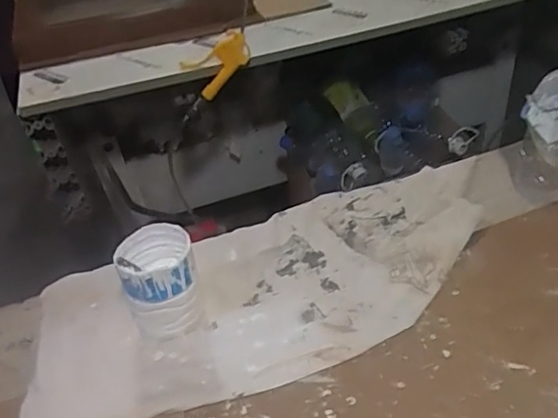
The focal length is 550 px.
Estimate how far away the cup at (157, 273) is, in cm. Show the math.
Edges: (148, 224), (175, 337)
True size ≈ 10.5 cm
Size in pixels = sqrt((175 - 148)^2 + (337 - 224)^2) = 116 px
Distance from the camera = focal length * true size / size in pixels = 550 * 10.5 / 116 = 49.8 cm
